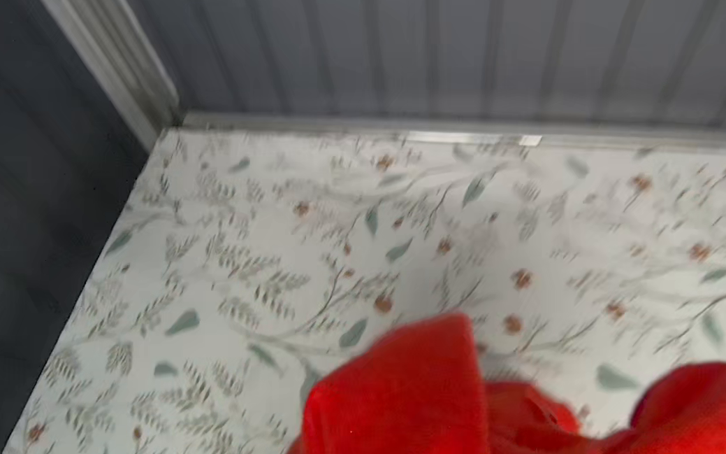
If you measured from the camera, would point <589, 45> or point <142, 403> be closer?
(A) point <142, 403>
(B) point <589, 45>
A
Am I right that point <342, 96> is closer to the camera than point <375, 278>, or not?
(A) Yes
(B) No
B
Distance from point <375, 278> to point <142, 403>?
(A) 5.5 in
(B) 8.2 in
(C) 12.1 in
B
